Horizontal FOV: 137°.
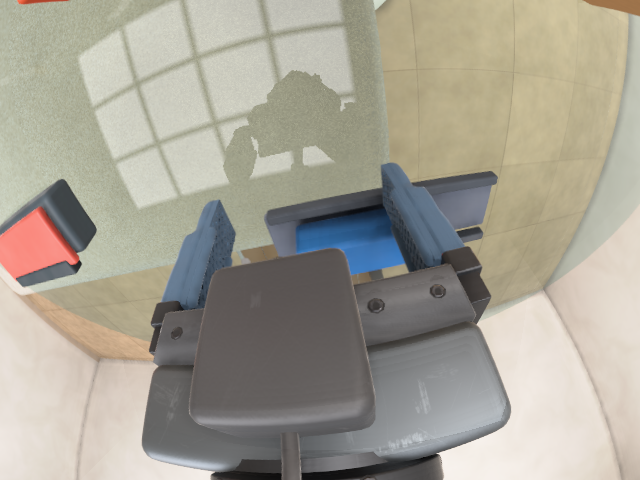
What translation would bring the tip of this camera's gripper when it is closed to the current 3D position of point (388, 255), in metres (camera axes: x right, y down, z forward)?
(0.055, 0.034, 0.016)

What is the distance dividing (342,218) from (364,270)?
0.127ft

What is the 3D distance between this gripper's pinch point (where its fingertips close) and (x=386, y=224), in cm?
5.6

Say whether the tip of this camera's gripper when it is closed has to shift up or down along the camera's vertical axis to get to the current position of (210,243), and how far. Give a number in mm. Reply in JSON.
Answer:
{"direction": "down", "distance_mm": 25}

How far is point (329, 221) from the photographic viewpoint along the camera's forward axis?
182 millimetres

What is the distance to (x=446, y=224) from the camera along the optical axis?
99mm

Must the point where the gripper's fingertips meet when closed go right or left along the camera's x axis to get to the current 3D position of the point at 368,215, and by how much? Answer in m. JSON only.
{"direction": "right", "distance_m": 0.043}

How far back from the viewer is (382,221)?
0.172 metres

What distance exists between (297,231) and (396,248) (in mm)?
67

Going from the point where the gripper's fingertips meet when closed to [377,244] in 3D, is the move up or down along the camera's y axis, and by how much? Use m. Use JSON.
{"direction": "down", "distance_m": 0.026}

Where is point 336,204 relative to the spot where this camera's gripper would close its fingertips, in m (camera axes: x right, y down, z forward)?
(0.021, 0.001, 0.013)

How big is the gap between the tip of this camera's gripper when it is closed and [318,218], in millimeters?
34

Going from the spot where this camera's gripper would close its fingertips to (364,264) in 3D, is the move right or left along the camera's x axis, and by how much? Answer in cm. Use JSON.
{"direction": "right", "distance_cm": 4.0}

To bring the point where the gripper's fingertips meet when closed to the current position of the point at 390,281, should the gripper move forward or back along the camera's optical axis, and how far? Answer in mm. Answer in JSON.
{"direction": "back", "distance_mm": 83}

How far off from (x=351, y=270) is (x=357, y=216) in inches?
1.45

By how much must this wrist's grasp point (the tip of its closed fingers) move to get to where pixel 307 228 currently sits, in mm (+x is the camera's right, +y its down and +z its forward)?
(2, 16, 24)

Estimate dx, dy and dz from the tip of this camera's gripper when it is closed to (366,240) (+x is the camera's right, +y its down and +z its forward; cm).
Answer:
(3.9, 2.4, 0.8)

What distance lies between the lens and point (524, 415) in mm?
1225

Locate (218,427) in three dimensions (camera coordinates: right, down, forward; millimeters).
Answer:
(-17, 31, 35)

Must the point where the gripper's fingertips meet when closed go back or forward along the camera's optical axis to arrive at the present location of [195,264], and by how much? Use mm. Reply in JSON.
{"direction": "back", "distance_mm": 46}
